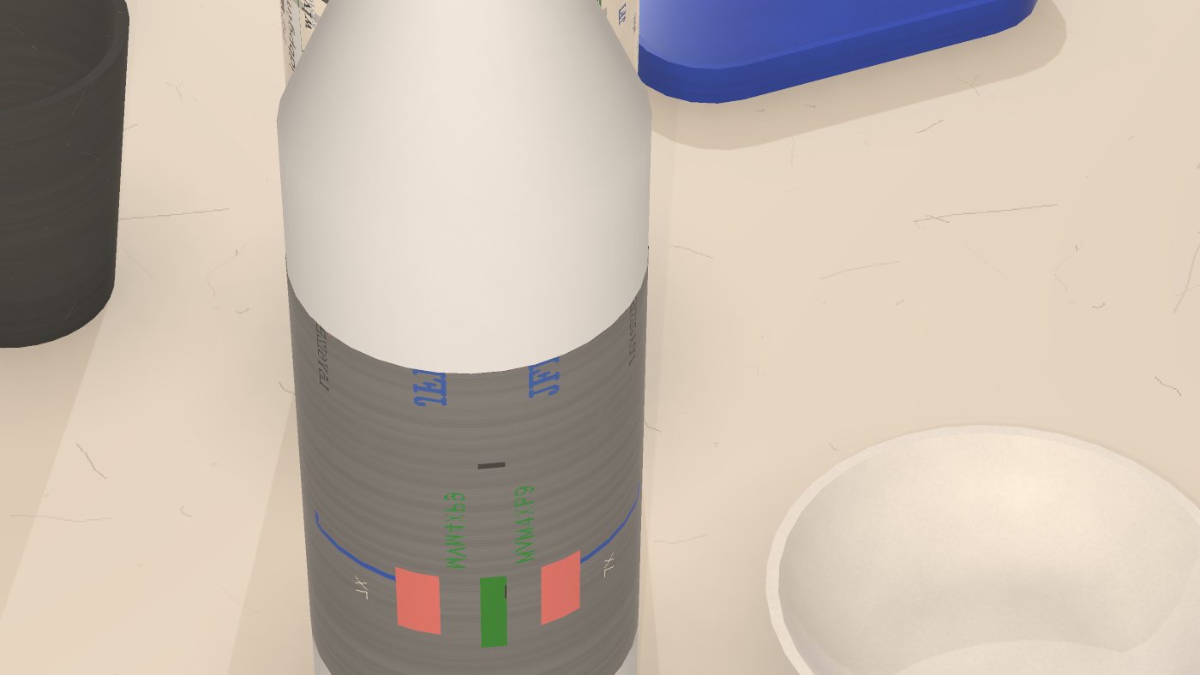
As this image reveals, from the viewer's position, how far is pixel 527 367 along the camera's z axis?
0.68m

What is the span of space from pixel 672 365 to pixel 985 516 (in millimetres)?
102

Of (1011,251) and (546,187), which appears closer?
(546,187)

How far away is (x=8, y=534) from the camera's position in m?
0.85

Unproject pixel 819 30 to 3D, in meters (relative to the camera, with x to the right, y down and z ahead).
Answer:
(0.066, -0.092, 1.004)

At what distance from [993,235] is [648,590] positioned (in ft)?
0.55

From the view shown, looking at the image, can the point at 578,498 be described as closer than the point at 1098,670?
Yes

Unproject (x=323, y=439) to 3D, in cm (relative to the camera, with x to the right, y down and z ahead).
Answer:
(-5.8, 2.1, 70.8)

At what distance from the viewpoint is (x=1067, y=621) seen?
825 mm

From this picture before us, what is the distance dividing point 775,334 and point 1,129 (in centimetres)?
21.5

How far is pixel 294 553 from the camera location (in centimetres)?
84.5

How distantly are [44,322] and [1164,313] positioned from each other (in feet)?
1.00

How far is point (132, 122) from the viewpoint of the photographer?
3.190 ft

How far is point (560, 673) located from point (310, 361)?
0.10 metres

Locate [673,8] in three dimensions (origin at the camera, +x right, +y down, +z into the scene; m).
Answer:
(0.022, -0.099, 1.011)

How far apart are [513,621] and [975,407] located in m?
0.20

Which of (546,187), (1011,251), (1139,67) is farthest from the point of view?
(1139,67)

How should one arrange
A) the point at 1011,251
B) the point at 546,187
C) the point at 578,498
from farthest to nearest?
the point at 1011,251 → the point at 578,498 → the point at 546,187

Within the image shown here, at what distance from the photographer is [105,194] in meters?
0.88

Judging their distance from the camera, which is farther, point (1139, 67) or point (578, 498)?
point (1139, 67)

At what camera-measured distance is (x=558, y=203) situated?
0.65 meters

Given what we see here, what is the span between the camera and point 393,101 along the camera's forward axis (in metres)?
0.64

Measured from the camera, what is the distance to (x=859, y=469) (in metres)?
0.83
